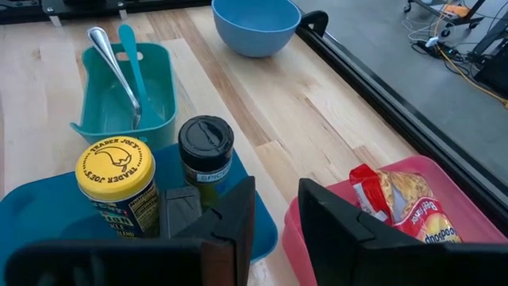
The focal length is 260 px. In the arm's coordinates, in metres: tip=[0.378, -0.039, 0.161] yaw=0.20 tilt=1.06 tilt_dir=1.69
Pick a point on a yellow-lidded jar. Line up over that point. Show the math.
Yellow-lidded jar: at (115, 166)
Spot straight below the gripper: (241, 280)
Gap right in the picture ≈ -0.096 m
Gap up in the picture ≈ 0.043 m
Picture right, in the arm's axes = (cos(yaw), sin(yaw)) = (cos(0.20), sin(0.20)) = (0.980, 0.199)
Picture up, in the arm's axes = (-sin(yaw), cos(yaw)) = (-0.199, 0.980)
Move = gap right × picture right + gap up × picture up = -0.096 × (0.980, 0.199) + 0.043 × (-0.199, 0.980) = (-0.103, 0.023) m
Target = tip + move = (0.378, -0.039) + (-0.103, 0.023) = (0.275, -0.016) m
Distance to move = √((-0.103)² + 0.023²) = 0.106 m
Lined up before moving (within 0.02 m)? 0.106 ≥ 0.02, so no
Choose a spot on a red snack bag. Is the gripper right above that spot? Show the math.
Red snack bag: at (398, 199)
Spot straight below the gripper: (241, 280)
Gap right in the picture ≈ 0.123 m
Gap up in the picture ≈ 0.048 m
Picture right, in the arm's axes = (cos(yaw), sin(yaw)) = (cos(0.20), sin(0.20)) = (0.980, 0.199)
Picture up, in the arm's axes = (-sin(yaw), cos(yaw)) = (-0.199, 0.980)
Move = gap right × picture right + gap up × picture up = 0.123 × (0.980, 0.199) + 0.048 × (-0.199, 0.980) = (0.111, 0.072) m
Target = tip + move = (0.378, -0.039) + (0.111, 0.072) = (0.489, 0.033) m
Distance to move = √(0.111² + 0.072²) = 0.132 m
Lined up (within 0.02 m)? 0.132 ≥ 0.02, so no
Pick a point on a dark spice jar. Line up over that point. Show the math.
Dark spice jar: at (205, 134)
Spot straight below the gripper: (241, 280)
Gap right in the picture ≈ -0.042 m
Gap up in the picture ≈ 0.082 m
Picture right, in the arm's axes = (cos(yaw), sin(yaw)) = (cos(0.20), sin(0.20)) = (0.980, 0.199)
Picture up, in the arm's axes = (-sin(yaw), cos(yaw)) = (-0.199, 0.980)
Move = gap right × picture right + gap up × picture up = -0.042 × (0.980, 0.199) + 0.082 × (-0.199, 0.980) = (-0.057, 0.072) m
Target = tip + move = (0.378, -0.039) + (-0.057, 0.072) = (0.321, 0.033) m
Distance to move = √((-0.057)² + 0.072²) = 0.092 m
Lined up before moving (within 0.02 m)? 0.092 ≥ 0.02, so no
